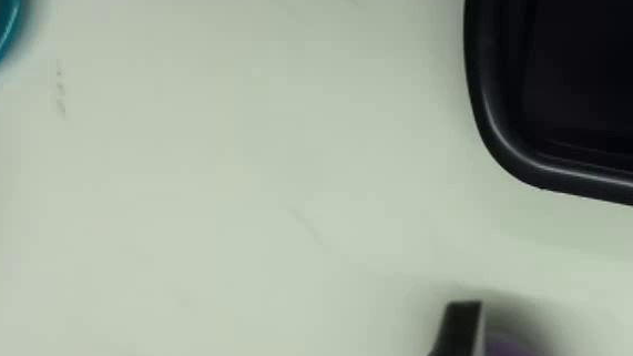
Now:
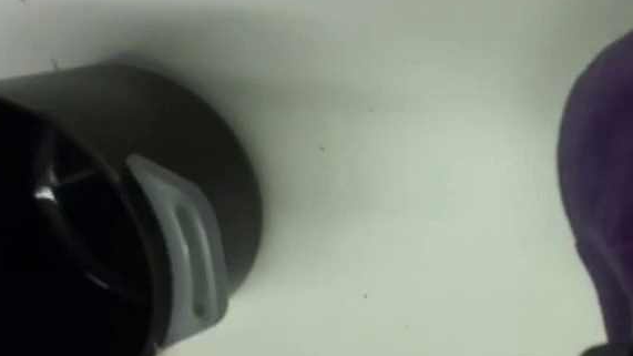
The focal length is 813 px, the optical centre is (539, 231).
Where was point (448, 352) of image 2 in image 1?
out of view
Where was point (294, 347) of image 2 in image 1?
out of view
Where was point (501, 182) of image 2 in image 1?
out of view
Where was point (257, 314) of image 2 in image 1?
out of view
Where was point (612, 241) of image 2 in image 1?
moved
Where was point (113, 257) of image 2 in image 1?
out of view
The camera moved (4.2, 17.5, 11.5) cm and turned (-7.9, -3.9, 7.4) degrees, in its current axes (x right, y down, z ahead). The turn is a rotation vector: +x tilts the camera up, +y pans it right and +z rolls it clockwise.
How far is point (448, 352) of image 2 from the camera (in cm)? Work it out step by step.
Same point in image 1: out of view, so can't triangulate
Estimated depth ~ 35.2 cm
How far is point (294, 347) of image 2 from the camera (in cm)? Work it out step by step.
Same point in image 1: out of view, so can't triangulate
Estimated depth ~ 36.0 cm
